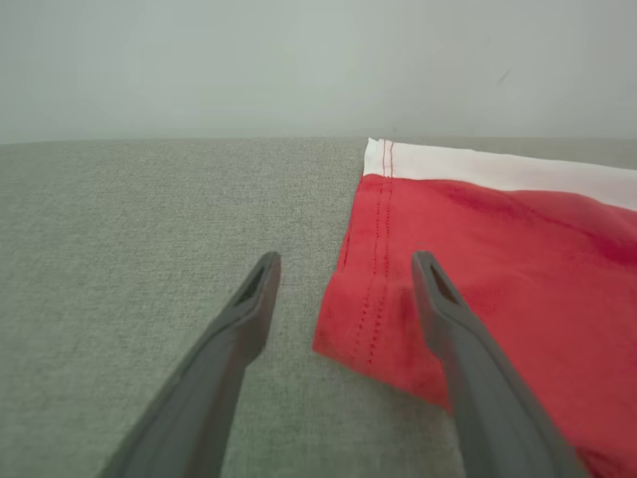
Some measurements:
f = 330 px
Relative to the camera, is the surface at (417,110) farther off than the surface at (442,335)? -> yes
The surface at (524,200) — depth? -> I'd say 15.6 cm.
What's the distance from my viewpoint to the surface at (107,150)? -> 21.5 cm, roughly.
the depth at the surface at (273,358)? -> Close to 11.3 cm.
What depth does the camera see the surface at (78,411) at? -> Depth: 10.3 cm.
